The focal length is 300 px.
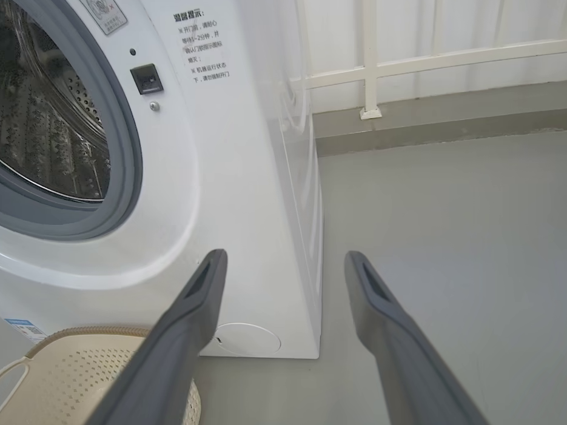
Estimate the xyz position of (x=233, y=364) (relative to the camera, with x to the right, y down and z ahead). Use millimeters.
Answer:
(-87, 266, 514)

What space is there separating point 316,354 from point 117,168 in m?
0.384

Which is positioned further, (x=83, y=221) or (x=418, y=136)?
(x=418, y=136)

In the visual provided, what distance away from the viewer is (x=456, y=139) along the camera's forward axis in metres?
0.933

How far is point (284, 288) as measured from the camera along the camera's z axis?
14.44 inches

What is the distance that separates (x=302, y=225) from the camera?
0.379 meters

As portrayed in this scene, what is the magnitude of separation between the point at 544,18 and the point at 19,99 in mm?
1341

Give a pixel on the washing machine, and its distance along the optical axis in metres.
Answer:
(240,192), 0.283 metres

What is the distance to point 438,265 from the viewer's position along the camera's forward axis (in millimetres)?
591

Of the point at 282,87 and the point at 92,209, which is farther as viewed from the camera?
the point at 92,209

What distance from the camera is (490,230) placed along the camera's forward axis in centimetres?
63.5

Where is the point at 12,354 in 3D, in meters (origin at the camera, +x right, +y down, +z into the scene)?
(-0.594, 0.312, 0.607)

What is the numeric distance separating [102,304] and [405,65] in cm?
100.4

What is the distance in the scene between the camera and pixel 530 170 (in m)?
0.755

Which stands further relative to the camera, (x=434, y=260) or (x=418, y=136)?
(x=418, y=136)

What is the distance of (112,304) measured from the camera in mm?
431

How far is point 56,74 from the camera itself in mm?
586

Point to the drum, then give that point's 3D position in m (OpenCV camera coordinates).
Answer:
(10, 107), at (-0.507, -0.196, 0.514)

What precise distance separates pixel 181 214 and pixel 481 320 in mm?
503
